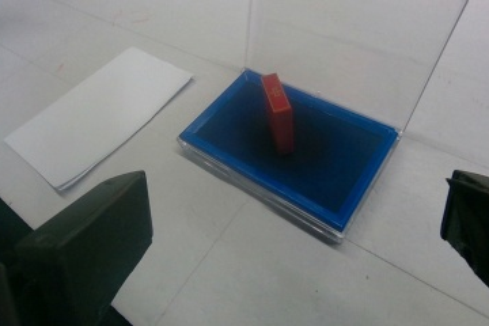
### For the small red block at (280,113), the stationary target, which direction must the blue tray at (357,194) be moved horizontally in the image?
left

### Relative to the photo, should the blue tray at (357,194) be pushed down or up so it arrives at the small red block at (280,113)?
up

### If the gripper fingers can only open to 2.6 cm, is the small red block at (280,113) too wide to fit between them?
no

